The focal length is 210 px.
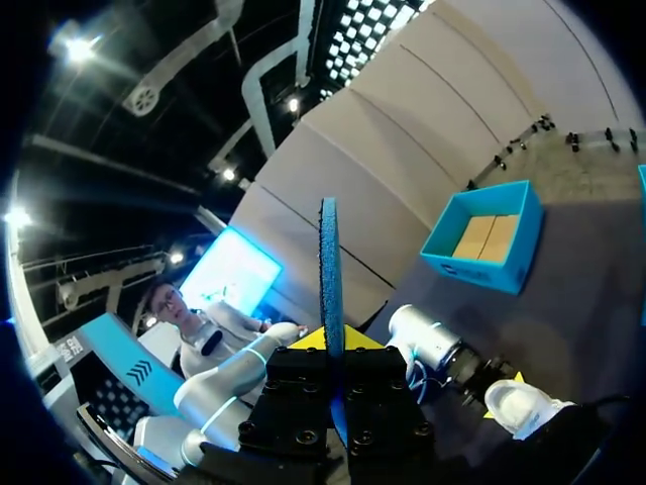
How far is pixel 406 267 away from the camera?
6.709 feet

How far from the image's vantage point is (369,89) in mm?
1762

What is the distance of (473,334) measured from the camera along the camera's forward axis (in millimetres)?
469

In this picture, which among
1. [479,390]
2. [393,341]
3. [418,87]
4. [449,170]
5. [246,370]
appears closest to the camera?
[479,390]

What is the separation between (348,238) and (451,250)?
4.029ft

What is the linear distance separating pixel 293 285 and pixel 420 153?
1914 millimetres

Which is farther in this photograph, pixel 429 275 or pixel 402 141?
pixel 402 141

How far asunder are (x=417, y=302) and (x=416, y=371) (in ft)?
0.991

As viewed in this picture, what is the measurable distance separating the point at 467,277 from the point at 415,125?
1973 mm

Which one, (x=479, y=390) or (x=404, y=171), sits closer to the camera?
(x=479, y=390)

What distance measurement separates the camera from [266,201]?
5.986ft

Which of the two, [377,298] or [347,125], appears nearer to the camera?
[347,125]

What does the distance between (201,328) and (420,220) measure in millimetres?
1910

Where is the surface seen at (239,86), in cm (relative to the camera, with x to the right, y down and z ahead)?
(-232.3, -384.4, 355.9)

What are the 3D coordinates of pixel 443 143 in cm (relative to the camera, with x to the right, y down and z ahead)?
(117.1, -115.3, 193.8)

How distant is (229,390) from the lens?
324mm

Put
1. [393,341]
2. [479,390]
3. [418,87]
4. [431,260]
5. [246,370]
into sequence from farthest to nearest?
[418,87] > [431,260] > [393,341] > [246,370] > [479,390]

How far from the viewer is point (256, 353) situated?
0.476 meters

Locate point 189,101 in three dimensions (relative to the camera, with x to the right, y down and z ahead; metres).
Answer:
(-3.047, -3.015, 2.766)

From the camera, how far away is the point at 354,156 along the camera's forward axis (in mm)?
1716

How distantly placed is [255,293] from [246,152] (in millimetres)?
5313

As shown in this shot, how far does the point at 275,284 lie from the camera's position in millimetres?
1980

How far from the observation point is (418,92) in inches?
65.94
